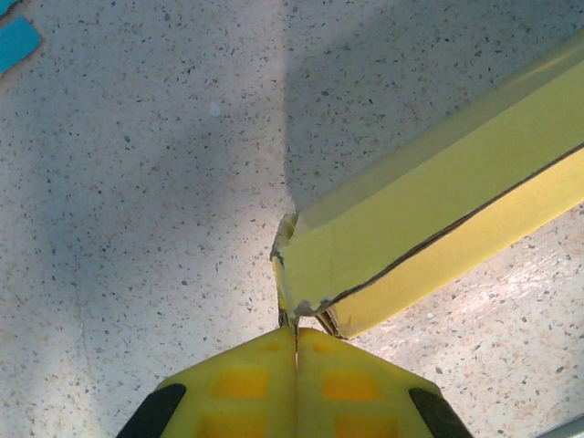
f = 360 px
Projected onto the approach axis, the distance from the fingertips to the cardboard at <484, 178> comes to 2.3 cm.
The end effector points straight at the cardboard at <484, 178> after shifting 5.0 cm right and 3.9 cm up.
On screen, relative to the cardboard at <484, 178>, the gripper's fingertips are lower.
